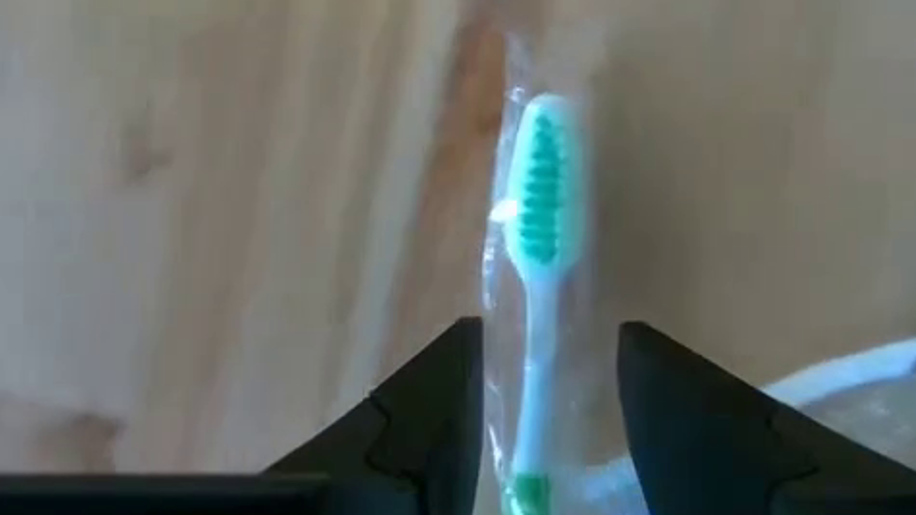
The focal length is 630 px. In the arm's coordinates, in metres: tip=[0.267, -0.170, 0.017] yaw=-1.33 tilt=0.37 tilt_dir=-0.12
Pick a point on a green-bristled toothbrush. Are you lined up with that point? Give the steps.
Green-bristled toothbrush: pixel (533, 309)
Spot straight below the gripper: (536, 345)
Gap right in the image ≈ -0.001 m
Gap up in the image ≈ 0.008 m
Image right, in the arm's axes = (cos(yaw), sin(yaw)) = (cos(-1.33), sin(-1.33)) = (0.238, -0.971)
Image up, in the arm's axes = (-sin(yaw), cos(yaw)) = (0.971, 0.238)
Move = gap right × image right + gap up × image up = -0.001 × (0.238, -0.971) + 0.008 × (0.971, 0.238) = (0.008, 0.003) m
New position = tip + move = (0.267, -0.170) + (0.008, 0.003) = (0.275, -0.167) m
Length of the move = √(0.008² + 0.003²) = 0.009 m
Lined up (within 0.02 m)? 0.009 < 0.02, so yes
